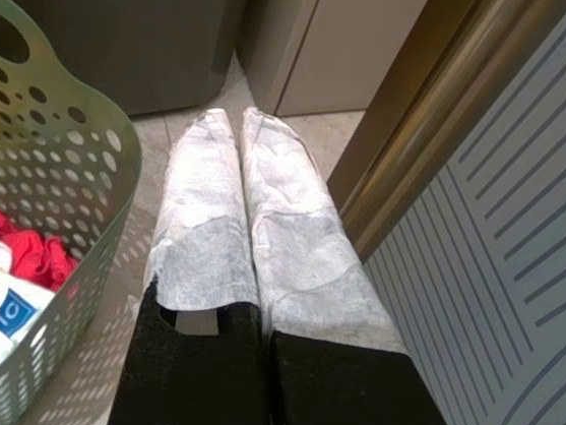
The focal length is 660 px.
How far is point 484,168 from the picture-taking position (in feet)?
1.163

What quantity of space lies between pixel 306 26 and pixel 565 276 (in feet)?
1.744

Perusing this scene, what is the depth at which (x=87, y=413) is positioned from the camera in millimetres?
683

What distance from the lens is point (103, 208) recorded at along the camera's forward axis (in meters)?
0.611

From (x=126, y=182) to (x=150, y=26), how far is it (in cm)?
28.6

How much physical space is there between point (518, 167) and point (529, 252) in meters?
0.040

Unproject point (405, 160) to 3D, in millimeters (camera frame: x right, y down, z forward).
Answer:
(68, -30, 390)

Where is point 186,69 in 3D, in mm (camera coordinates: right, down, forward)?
(-124, -181, 818)

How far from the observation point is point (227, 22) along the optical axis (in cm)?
77.5

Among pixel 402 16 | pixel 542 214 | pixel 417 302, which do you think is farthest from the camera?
pixel 402 16

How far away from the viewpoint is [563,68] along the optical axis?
0.987 ft

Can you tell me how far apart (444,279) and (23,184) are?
0.456 m

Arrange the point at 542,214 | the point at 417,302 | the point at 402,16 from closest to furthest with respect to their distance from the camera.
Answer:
the point at 542,214 → the point at 417,302 → the point at 402,16

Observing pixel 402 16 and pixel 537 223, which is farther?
pixel 402 16

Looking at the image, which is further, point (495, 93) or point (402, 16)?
point (402, 16)

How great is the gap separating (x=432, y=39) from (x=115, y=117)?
0.273m

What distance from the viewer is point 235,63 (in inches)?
37.64

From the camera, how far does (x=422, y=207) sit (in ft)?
1.360

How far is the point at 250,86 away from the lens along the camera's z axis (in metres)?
0.942

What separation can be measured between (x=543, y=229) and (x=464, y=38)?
9.3 centimetres

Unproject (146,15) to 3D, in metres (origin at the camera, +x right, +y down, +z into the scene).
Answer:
(-0.153, -0.219, 0.707)

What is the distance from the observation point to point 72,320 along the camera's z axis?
55.2 centimetres

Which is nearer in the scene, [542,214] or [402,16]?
[542,214]
